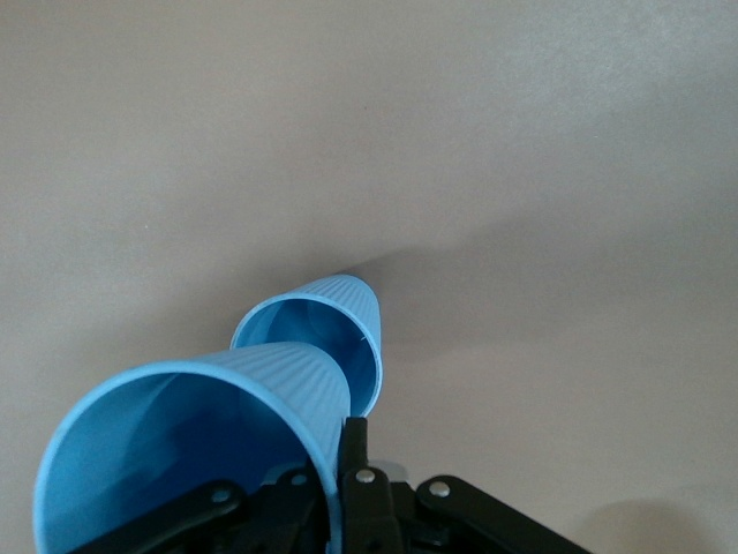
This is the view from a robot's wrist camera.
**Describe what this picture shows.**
A black gripper is at the rim of a ribbed blue cup, with a second similar cup just beyond it, over a plain greyish surface.

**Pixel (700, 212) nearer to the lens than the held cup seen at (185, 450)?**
Nope

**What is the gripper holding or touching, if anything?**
The nearer blue cup

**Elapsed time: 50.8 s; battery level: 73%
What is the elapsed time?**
50.8 s

